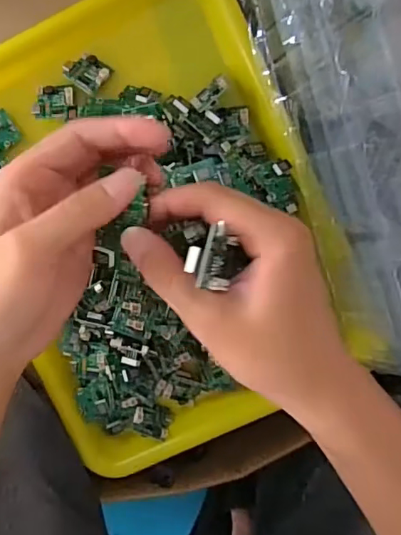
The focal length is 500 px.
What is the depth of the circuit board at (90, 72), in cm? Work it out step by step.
Edge pixels: (64, 64), (98, 92)
True size ~ 3.3 cm
Size in pixels = sqrt((98 - 64)**2 + (92 - 64)**2) = 44 px
Depth = focal length * true size / size in pixels = 500 * 3.3 / 44 = 37.5 cm
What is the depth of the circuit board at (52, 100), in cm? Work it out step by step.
Edge pixels: (33, 105), (76, 105)
True size ~ 3.3 cm
Size in pixels = 76 - 33 = 43 px
Depth = focal length * true size / size in pixels = 500 * 3.3 / 43 = 38.4 cm
